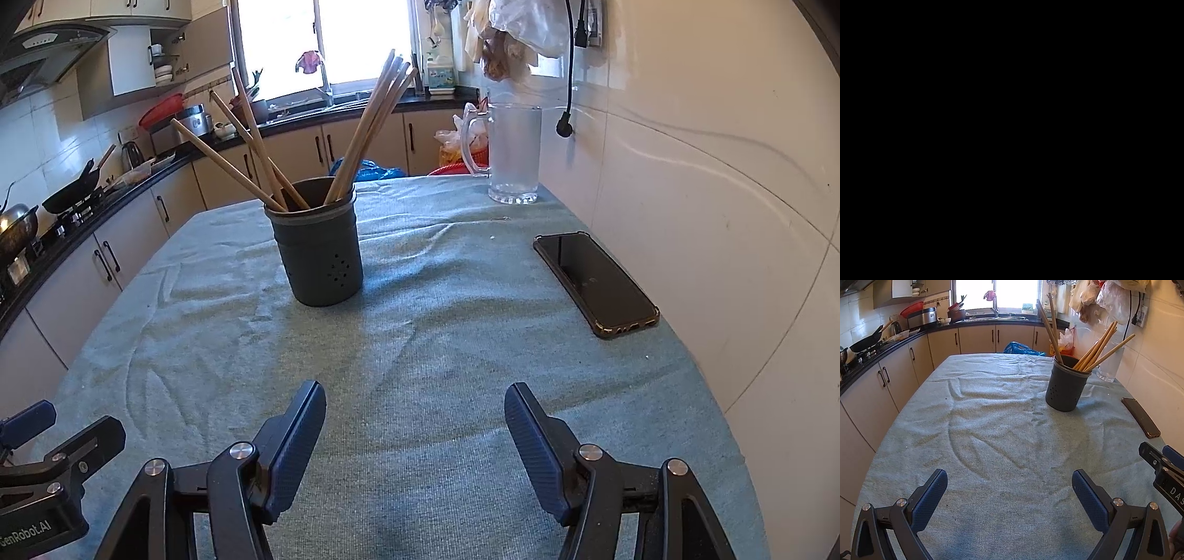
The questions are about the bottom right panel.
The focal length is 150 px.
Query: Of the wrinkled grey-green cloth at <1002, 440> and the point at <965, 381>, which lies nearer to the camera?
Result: The wrinkled grey-green cloth at <1002, 440> is nearer the lens.
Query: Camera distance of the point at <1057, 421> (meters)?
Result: That's 0.283 meters.
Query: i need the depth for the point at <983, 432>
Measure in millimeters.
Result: Depth: 250 millimeters.
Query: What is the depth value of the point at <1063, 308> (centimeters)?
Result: Depth: 116.6 centimeters.
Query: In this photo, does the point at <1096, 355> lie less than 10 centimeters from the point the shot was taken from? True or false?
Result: false
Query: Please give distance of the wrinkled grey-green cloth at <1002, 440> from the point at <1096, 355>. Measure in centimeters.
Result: Roughly 24.9 centimeters.
